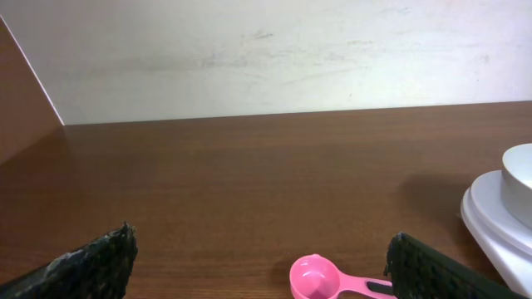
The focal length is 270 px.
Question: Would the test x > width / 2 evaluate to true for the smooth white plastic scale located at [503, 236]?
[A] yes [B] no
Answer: A

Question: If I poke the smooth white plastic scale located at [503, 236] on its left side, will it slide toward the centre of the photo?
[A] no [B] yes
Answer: A

